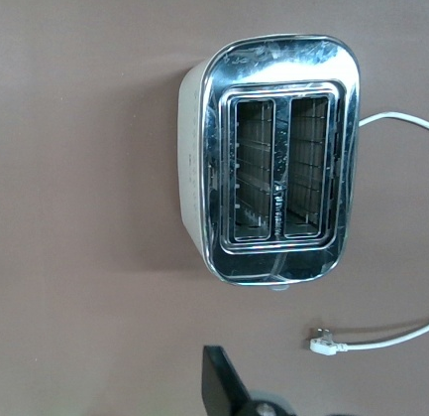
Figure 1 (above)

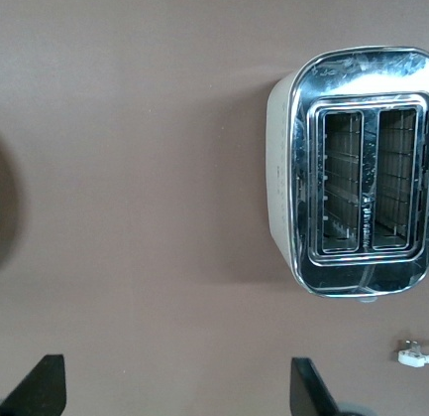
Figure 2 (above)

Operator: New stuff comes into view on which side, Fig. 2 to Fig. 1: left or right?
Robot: right
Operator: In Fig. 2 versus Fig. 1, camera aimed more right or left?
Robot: left
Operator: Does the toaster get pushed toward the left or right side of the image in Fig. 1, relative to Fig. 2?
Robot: left
